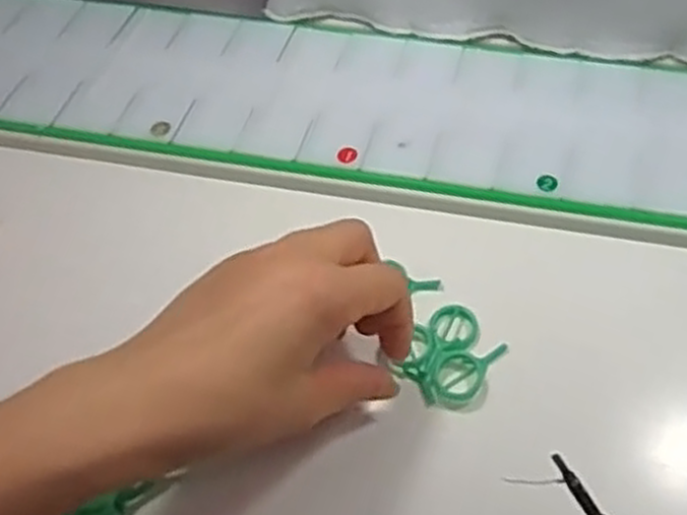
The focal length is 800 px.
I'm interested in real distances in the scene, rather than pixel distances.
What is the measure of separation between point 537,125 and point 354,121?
108 millimetres

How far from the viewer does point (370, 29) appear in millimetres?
526

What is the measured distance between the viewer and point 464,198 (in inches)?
17.43

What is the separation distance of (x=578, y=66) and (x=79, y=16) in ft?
1.12

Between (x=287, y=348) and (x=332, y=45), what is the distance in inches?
10.63

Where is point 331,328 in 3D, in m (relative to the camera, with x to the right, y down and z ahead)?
(-0.003, 0.026, 0.316)

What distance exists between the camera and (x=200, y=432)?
294mm

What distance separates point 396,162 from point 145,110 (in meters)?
0.16

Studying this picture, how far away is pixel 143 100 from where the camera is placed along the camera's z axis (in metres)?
0.50

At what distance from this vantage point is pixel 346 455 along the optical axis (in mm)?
377

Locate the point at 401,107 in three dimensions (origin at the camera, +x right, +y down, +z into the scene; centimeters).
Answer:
(3.5, -9.1, 47.3)

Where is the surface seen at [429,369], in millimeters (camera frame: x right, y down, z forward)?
(42, 52, 388)

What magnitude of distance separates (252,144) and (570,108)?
19.0 cm

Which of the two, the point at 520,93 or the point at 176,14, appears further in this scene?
the point at 176,14

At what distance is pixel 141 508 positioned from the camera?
37.6 centimetres

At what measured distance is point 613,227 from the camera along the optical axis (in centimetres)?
42.1

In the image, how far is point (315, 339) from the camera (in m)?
0.31

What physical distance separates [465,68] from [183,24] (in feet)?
0.65

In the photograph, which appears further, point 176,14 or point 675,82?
point 176,14

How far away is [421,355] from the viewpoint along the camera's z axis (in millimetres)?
390
